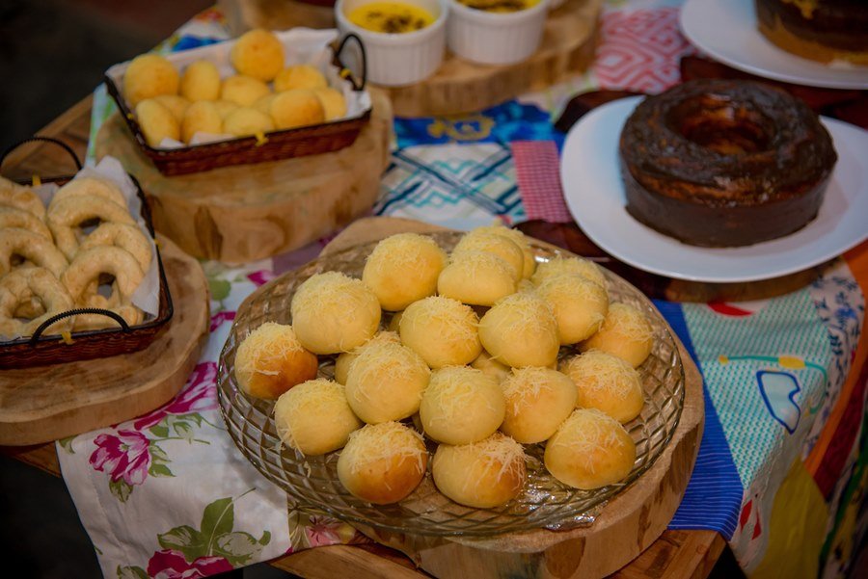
Q: Which sits in front relative to the camera, the cheese bread ball near (480,471) or the ring shaped cookie near (80,215)?
A. the ring shaped cookie
B. the cheese bread ball
A: B
Q: Which sits in front relative to the camera, the glass serving bowl near (425,497) or the wooden cutting board near (260,194)?
A. the wooden cutting board
B. the glass serving bowl
A: B
Q: Which sits in front relative to the camera, the white paper liner near (293,55) or the chocolate bundt cake near (725,162)?
A. the chocolate bundt cake
B. the white paper liner
A: A
Q: Which sits in front relative to the camera, the surface at (606,382) or the surface at (827,436)?
A. the surface at (827,436)
B. the surface at (606,382)
A: B
Q: What is the distance between the camera and the surface at (37,447)?
A. 1631 mm
B. 1128 mm
A: B
Q: What's the range from the camera to the surface at (312,177)?
A. 870 mm
B. 585 mm
C. 1294 mm
A: C
Q: Let me check the distance from the glass serving bowl near (425,497) to the cheese bread ball near (480,471).
A. 38 mm
B. 60 mm
A: B
Q: The wooden cutting board near (260,194) from the surface at (827,436), distance?
A. 170 mm
B. 595 mm
C. 259 mm
D. 392 mm
A: B
